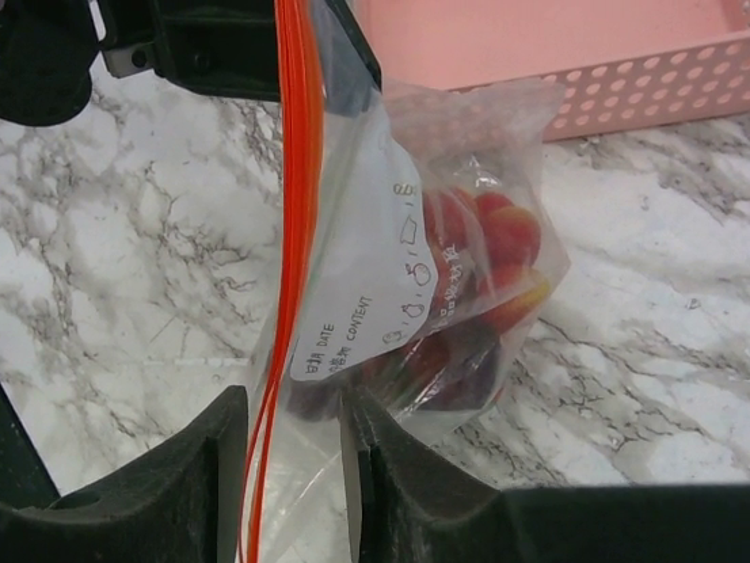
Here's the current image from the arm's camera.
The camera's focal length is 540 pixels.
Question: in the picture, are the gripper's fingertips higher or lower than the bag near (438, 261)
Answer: Lower.

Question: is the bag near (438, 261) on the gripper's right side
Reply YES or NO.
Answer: YES.

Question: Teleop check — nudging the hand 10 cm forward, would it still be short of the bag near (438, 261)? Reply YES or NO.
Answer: NO.

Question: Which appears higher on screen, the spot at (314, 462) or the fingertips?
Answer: The fingertips.

